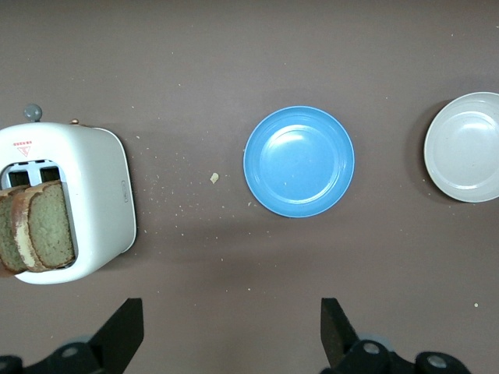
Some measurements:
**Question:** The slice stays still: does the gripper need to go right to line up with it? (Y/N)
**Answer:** N

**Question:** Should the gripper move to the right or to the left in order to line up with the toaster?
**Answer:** Left

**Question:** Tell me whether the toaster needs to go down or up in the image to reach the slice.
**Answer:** Down

